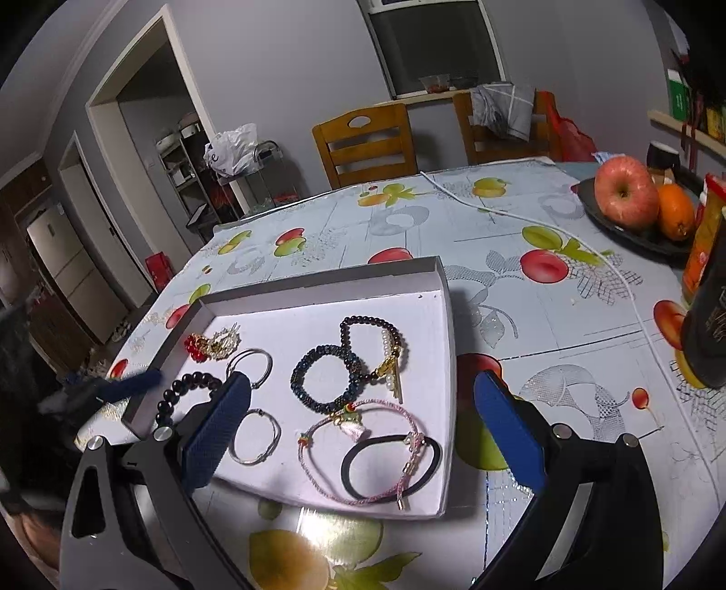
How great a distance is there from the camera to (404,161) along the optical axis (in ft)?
3.352

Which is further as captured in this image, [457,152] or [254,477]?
[457,152]

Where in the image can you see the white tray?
(447, 318)

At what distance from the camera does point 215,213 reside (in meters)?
2.178

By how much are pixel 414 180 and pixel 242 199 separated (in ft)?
4.121

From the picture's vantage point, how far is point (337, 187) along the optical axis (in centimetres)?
117.2

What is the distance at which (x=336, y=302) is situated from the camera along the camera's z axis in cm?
27.5

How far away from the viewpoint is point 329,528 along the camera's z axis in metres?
0.122

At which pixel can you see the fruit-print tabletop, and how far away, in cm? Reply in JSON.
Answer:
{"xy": [567, 318], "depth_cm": 17.9}

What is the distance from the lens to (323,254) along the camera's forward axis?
0.372 metres

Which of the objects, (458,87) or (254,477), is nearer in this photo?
(254,477)

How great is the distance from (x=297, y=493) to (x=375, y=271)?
18.8 centimetres

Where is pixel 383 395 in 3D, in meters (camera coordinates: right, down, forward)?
(0.016, 0.067, 0.185)

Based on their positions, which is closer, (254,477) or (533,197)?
(254,477)

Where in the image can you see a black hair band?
(390, 468)

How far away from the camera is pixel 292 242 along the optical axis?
43.0 centimetres

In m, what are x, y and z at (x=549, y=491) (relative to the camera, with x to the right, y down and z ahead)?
(0.046, 0.048, 0.044)

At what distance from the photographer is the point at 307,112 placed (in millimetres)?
1051

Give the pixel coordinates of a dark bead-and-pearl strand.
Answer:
[386,345]

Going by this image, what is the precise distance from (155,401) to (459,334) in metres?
0.312

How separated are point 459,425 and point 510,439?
3.33 inches

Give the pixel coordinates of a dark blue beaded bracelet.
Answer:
[327,379]

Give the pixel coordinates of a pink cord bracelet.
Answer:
(363, 454)
